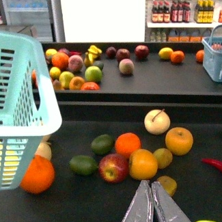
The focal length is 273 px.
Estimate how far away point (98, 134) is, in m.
0.950
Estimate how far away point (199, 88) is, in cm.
135.5
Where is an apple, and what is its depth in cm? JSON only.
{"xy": [113, 166], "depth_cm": 71.6}
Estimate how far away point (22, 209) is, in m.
0.670
